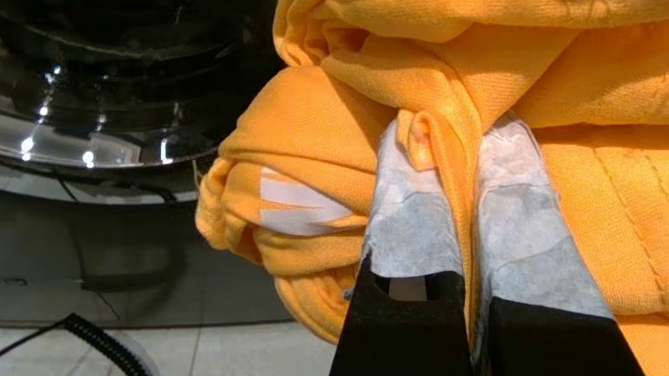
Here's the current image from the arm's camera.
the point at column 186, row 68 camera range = 44.3 cm
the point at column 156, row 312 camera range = 74.5 cm
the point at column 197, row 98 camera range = 46.6 cm
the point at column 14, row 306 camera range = 74.2 cm
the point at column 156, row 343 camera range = 78.9 cm
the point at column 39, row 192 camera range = 53.4 cm
